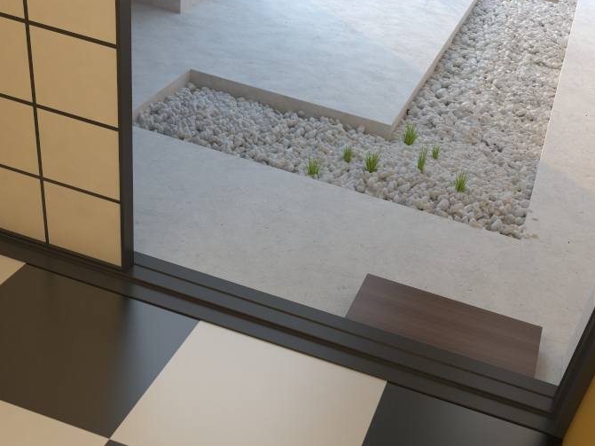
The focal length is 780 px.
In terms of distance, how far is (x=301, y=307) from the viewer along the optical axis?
276cm

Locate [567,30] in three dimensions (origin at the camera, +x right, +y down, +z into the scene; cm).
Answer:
(223, -158, 663)

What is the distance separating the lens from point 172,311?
2669 mm

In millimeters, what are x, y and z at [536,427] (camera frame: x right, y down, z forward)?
(758, 644, 2385)

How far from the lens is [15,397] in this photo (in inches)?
88.6

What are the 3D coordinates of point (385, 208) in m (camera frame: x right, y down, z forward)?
(0.41, -0.07, 3.71)

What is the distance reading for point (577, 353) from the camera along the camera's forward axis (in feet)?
7.73

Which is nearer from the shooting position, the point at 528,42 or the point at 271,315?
the point at 271,315

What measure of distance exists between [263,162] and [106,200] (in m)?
1.38

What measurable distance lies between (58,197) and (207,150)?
4.28 feet

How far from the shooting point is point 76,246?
283cm

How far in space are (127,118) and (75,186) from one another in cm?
34

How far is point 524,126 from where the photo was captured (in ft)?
15.9

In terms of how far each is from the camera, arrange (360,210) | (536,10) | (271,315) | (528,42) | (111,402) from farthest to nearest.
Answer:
1. (536,10)
2. (528,42)
3. (360,210)
4. (271,315)
5. (111,402)

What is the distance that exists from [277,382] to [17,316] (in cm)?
86

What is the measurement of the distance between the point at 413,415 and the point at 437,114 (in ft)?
8.92

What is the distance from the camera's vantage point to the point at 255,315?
106 inches

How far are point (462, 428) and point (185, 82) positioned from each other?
9.54 feet

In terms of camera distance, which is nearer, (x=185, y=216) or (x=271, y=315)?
(x=271, y=315)

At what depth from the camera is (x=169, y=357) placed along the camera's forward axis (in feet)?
8.10

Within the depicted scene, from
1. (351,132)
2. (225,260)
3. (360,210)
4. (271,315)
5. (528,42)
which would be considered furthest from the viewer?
(528,42)

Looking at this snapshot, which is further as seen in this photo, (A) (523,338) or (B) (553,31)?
(B) (553,31)

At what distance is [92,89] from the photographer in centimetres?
249
